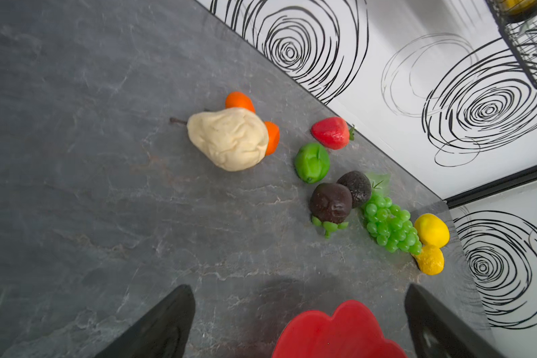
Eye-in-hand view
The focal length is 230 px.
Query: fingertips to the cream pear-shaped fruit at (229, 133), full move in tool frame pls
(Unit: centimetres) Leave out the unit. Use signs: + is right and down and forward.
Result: -7.2, -0.9, +16.5
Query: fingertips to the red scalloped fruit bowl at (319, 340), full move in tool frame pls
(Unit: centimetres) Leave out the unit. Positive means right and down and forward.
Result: +2.1, +16.8, +7.2
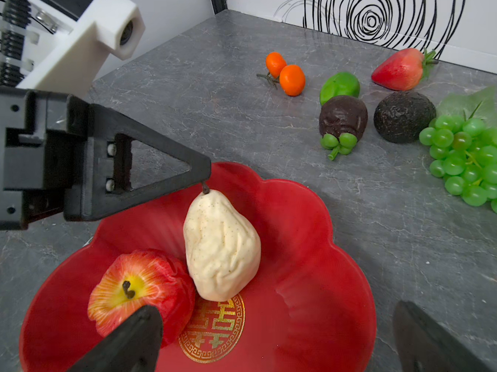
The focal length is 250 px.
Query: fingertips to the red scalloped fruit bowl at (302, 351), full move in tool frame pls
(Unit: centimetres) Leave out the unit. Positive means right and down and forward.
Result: +2.1, +10.8, +4.8
